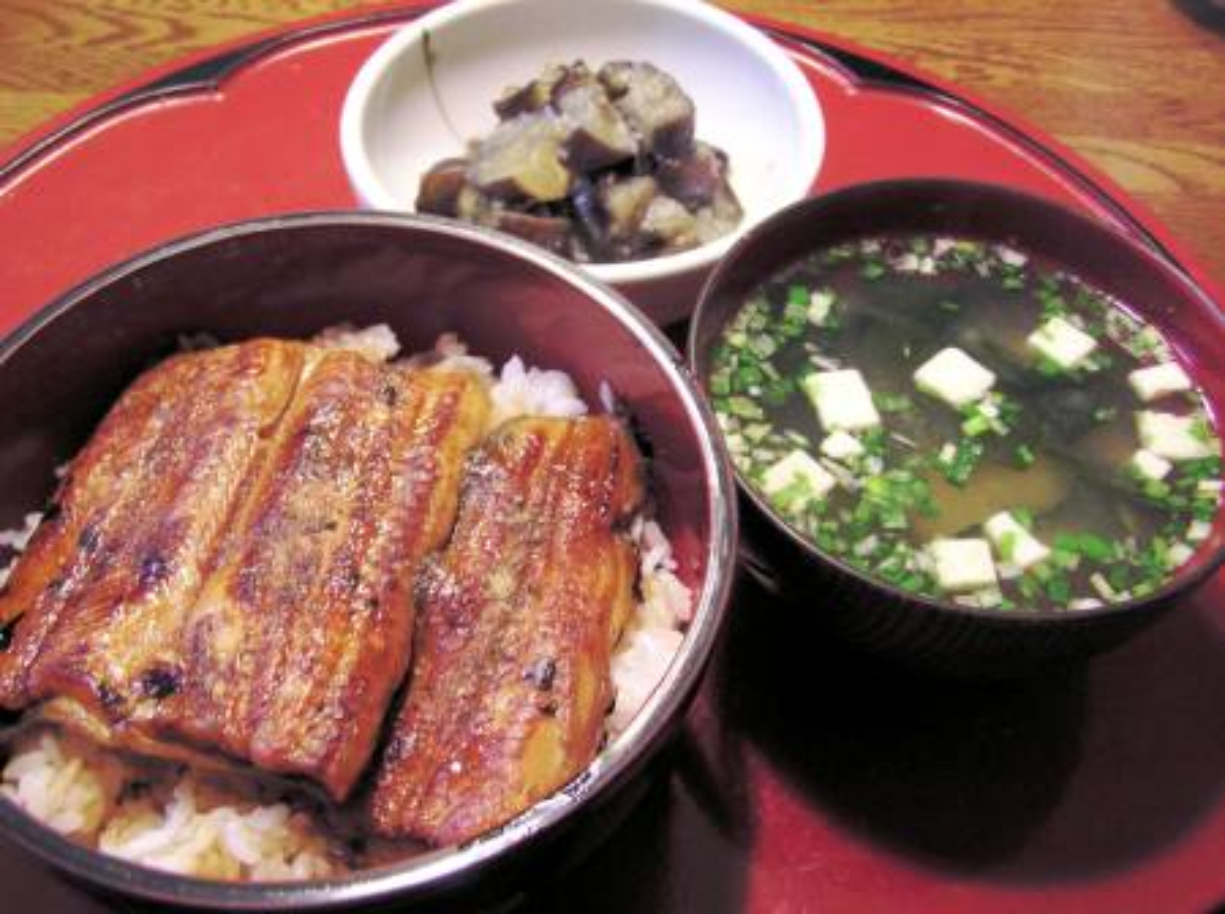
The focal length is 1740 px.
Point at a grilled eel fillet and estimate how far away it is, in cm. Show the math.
Location: (513, 629)
Opposite edges: (442, 841), (600, 417)
Apparent size = sqrt((600 - 442)**2 + (841 - 417)**2) = 452 px
True size ~ 8.7 cm
Distance from the camera = focal length * true size / apparent size = 1740 * 8.7 / 452 = 33.5 cm
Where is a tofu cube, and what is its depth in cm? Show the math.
Location: (954, 376)
Opposite edges: (916, 371), (994, 382)
Apparent size = sqrt((994 - 916)**2 + (382 - 371)**2) = 79 px
True size ~ 1.8 cm
Distance from the camera = focal length * true size / apparent size = 1740 * 1.8 / 79 = 39.6 cm
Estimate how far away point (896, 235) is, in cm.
41.8
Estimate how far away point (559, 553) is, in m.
0.346
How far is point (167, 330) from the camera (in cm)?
37.8
